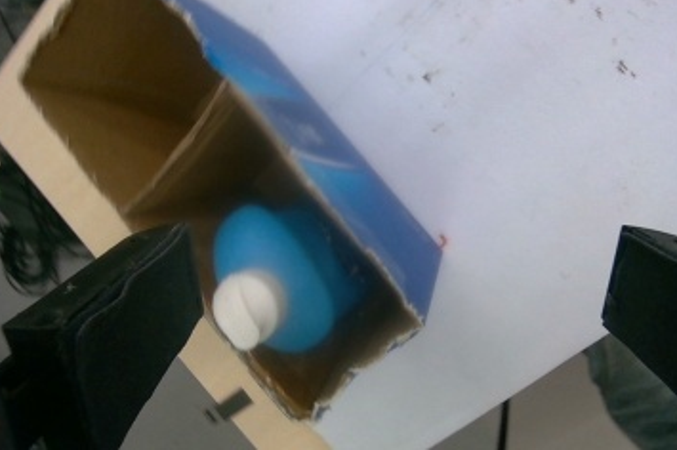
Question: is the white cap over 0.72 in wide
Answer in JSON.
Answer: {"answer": true}

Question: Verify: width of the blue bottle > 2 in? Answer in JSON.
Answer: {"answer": true}

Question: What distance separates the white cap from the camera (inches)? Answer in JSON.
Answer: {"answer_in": 7.0}

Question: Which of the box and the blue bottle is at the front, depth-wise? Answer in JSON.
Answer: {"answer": "blue bottle"}

